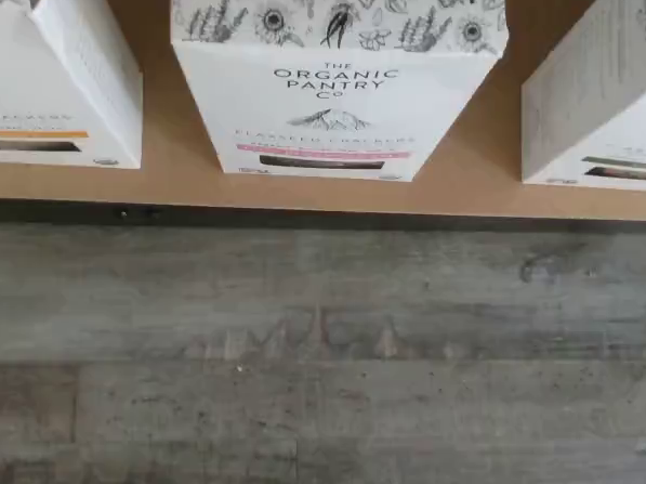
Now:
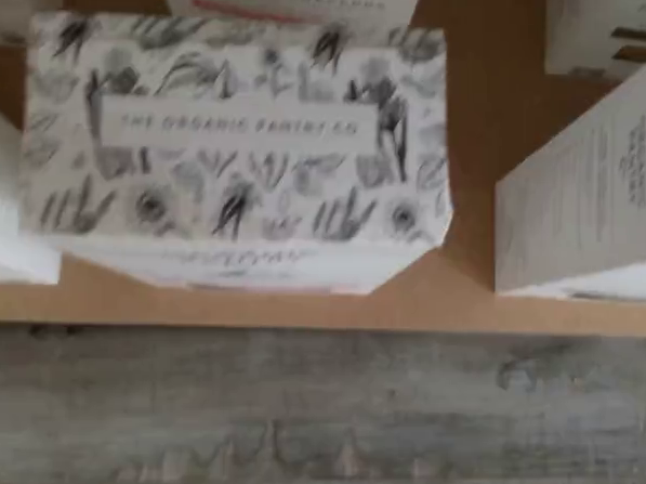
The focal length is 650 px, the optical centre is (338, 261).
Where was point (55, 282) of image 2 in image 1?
[138, 166]
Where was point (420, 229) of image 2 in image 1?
[485, 41]
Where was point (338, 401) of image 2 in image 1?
[378, 291]
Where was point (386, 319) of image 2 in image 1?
[426, 204]
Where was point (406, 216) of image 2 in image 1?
[474, 31]
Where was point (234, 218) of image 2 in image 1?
[338, 31]
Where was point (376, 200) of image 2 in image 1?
[450, 18]
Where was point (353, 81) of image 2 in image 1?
out of view
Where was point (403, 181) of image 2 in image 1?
[471, 2]
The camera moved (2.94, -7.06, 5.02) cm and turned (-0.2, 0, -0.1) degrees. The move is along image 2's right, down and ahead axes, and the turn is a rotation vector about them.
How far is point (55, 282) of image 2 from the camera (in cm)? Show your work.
Match in image 1: (138, 166)
Lens distortion: small
With the camera's turn undone = (138, 166) rotated by (0.2, 0, 0.1) degrees = (138, 163)
Disparity in y = 163 - 282 = -119 px
Pixels from centre = 163 - 261 = -98 px
Depth = (focal length * move down - pixels from centre * move ahead) / disparity = (650 * (-7.06) - (-98) * 5.02) / (-119) = (-4589 - (-491.96)) / (-119) = -4097.04 / (-119) = 34.4 cm
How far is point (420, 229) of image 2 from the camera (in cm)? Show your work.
Match in image 1: (485, 41)
Lens distortion: small
With the camera's turn undone = (485, 41) rotated by (0.2, 0, 0.1) degrees = (486, 39)
Disparity in y = 39 - 229 = -190 px
Pixels from centre = 39 - 261 = -222 px
Depth = (focal length * move down - pixels from centre * move ahead) / disparity = (650 * (-7.06) - (-222) * 5.02) / (-190) = (-4589 - (-1114.44)) / (-190) = -3474.56 / (-190) = 18.3 cm
